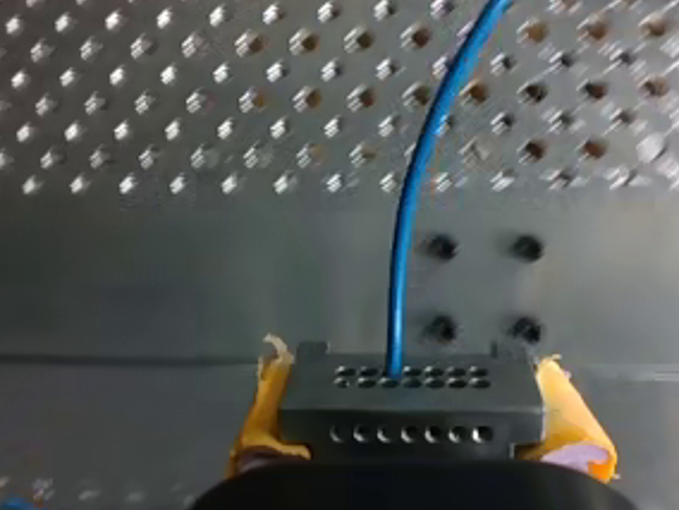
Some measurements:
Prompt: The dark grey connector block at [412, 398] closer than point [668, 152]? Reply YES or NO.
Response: YES.

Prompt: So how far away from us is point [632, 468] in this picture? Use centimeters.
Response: Approx. 25.1 centimeters.

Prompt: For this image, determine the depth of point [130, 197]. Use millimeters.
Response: Approx. 282 millimeters.

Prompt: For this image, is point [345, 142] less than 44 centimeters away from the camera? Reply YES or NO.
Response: YES.

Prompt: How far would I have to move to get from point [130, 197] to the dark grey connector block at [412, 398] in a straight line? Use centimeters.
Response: Approx. 19.8 centimeters.

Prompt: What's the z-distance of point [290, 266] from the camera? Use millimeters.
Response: Approx. 271 millimeters.

